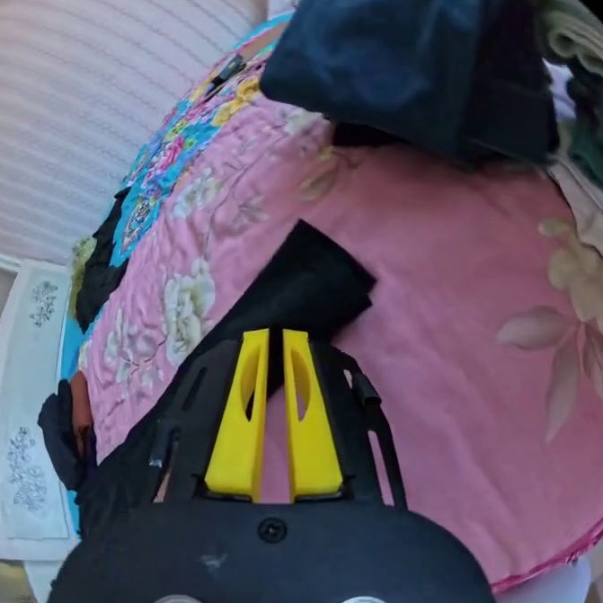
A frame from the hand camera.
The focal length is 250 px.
(1) What is the depth value of the spot at pixel (385, 214)?
Solution: about 0.197 m
(2) Tell me how far it is between the spot at pixel (492, 279) and the spot at pixel (234, 164).
Solution: about 0.370 m
(3) More than 0.21 m between the camera and the spot at pixel (480, 296)?
Solution: no
(4) Camera-wise, the spot at pixel (279, 515) or the spot at pixel (403, 368), which is closer?
Solution: the spot at pixel (279, 515)
(5) How far does the spot at pixel (149, 384) lie from the point of view of this shot?
Solution: about 0.348 m
(6) depth from camera for the spot at pixel (492, 279)
Solution: about 0.139 m
(7) From this vantage point, how far off is the spot at pixel (234, 164)?
Solution: about 0.358 m
(8) The spot at pixel (149, 384) is how far from the spot at pixel (279, 515)?
Solution: about 0.400 m
